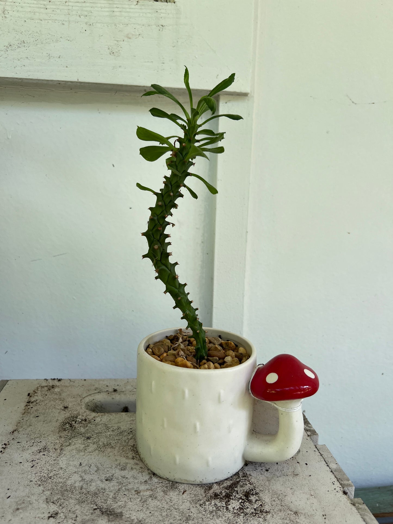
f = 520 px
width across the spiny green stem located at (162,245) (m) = 0.020
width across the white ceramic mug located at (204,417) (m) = 0.118
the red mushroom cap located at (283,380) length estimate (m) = 0.047
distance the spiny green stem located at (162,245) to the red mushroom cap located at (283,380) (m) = 0.126
